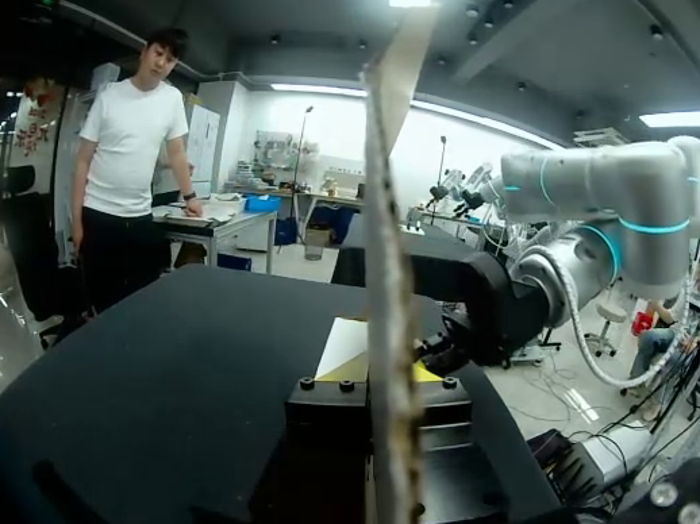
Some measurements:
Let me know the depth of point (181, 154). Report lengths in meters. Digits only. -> 1.12
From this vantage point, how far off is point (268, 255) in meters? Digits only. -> 2.28
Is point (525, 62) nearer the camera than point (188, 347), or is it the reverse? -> point (188, 347)
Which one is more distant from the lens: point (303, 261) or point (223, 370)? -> point (303, 261)
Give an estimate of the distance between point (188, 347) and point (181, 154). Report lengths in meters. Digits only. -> 1.13
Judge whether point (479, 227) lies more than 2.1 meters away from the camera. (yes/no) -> Yes
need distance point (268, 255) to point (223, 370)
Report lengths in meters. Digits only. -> 2.00
